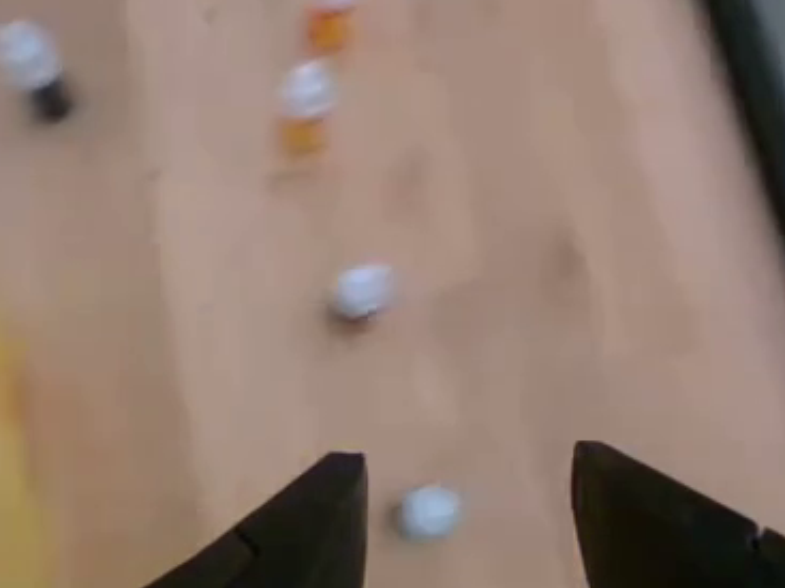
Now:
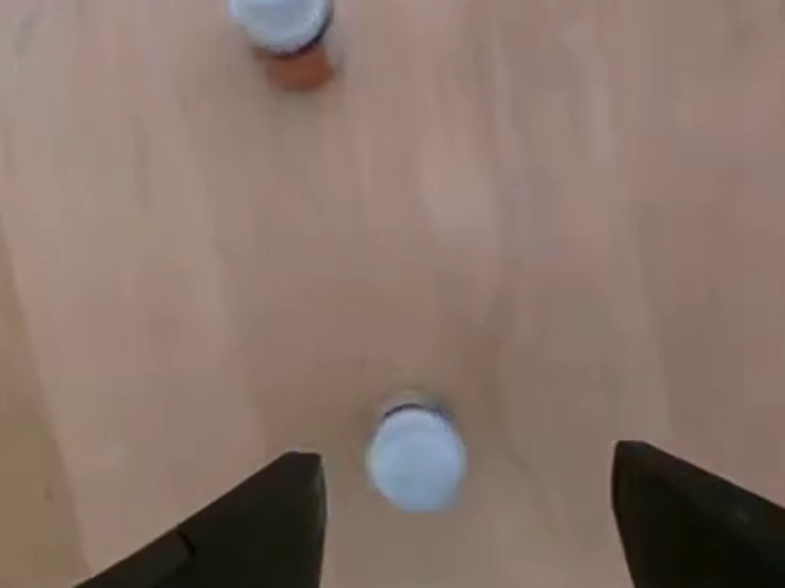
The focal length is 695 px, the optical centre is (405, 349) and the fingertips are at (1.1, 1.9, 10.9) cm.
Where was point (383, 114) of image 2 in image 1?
[391, 350]
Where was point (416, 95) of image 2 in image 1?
[407, 341]
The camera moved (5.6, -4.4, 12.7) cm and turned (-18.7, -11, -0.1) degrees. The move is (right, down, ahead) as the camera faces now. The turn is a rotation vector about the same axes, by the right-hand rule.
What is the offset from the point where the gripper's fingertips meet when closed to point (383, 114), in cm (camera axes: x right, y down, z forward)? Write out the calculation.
Match in image 1: (391, 350)
Lens distortion: small
Without the rotation = (391, 350) rotated by (18.7, 11, 0.1) degrees = (530, 112)
Parallax in x = 530 − 383 = 147 px
Pixels from centre = 530 − 405 = 125 px
Depth = (focal length × move right − pixels from centre × move ahead) ÷ parallax = (695 × 5.6 − 125 × 12.7) ÷ 147 = (3892 − 1587.5) ÷ 147 = 2304.5 ÷ 147 = 15.7 cm
Right of the camera = (x − centre x) × depth ÷ focal length = (383 − 405) × 15.7 ÷ 695 = -0.5 cm
Down from the camera = (y − centre y) × depth ÷ focal length = (114 − 349) × 15.7 ÷ 695 = -5.3 cm
Offset = (right, down, depth) − fingertips = (-0.5, -5.3, 15.7) − (1.1, 1.9, 10.9) = (-1.6, -7.2, 4.8) cm
Between the fingers? no
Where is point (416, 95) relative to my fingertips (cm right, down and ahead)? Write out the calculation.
Match in image 1: (407, 341)
Lens distortion: small
Without the rotation = (407, 341) rotated by (18.7, 11, 0.1) degrees = (548, 102)
Parallax in x = 548 − 416 = 132 px
Pixels from centre = 548 − 405 = 143 px
Depth = (focal length × move right − pixels from centre × move ahead) ÷ parallax = (695 × 5.6 − 143 × 12.7) ÷ 132 = (3892 − 1816.1) ÷ 132 = 2075.9 ÷ 132 = 15.7 cm
Right of the camera = (x − centre x) × depth ÷ focal length = (416 − 405) × 15.7 ÷ 695 = 0.2 cm
Down from the camera = (y − centre y) × depth ÷ focal length = (95 − 349) × 15.7 ÷ 695 = -5.7 cm
Offset = (right, down, depth) − fingertips = (0.2, -5.7, 15.7) − (1.1, 1.9, 10.9) = (-0.9, -7.6, 4.8) cm
Between the fingers? no
